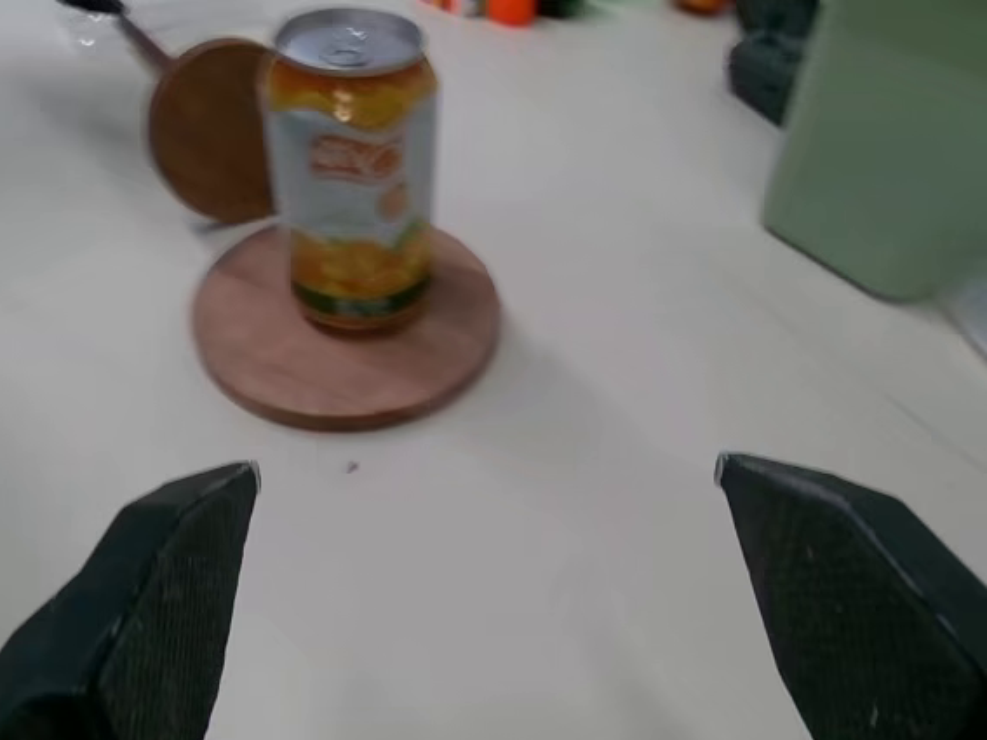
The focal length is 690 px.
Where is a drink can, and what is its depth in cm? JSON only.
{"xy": [350, 173], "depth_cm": 24.6}
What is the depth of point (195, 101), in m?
0.32
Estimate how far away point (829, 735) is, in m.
0.07
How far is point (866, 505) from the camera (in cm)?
7.3
